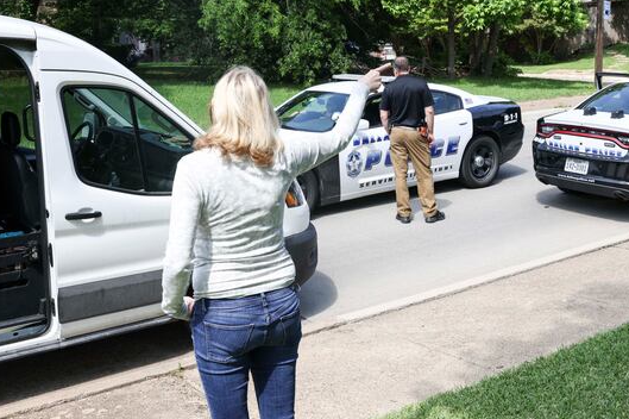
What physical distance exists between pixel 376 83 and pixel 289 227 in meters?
2.50

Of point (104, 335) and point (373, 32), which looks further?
point (373, 32)

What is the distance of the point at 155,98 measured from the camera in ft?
18.2

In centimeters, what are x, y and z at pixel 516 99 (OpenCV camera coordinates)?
(597, -325, 2486)

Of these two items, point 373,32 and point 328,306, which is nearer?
point 328,306

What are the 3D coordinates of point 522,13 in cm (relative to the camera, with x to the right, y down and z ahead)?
(720, -678, 2903)

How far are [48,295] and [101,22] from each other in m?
31.1

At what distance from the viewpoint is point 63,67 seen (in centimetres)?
515

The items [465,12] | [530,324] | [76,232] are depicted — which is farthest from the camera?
[465,12]

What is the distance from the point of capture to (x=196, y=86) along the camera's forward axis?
2824 centimetres

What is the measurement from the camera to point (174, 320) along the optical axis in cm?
610

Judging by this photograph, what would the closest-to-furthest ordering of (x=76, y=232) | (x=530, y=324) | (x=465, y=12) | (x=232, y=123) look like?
1. (x=232, y=123)
2. (x=76, y=232)
3. (x=530, y=324)
4. (x=465, y=12)

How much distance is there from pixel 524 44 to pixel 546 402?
42539mm

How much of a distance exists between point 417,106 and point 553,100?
631 inches

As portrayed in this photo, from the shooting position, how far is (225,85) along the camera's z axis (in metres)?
3.05

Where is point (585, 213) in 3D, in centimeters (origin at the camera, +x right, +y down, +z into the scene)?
(336, 5, 1052)

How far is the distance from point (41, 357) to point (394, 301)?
9.17 ft

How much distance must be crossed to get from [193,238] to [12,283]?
274 centimetres

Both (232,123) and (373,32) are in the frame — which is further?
(373,32)

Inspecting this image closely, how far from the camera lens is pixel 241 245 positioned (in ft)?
10.3

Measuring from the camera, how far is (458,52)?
1501 inches

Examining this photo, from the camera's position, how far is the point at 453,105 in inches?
452

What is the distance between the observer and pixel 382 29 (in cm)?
3374
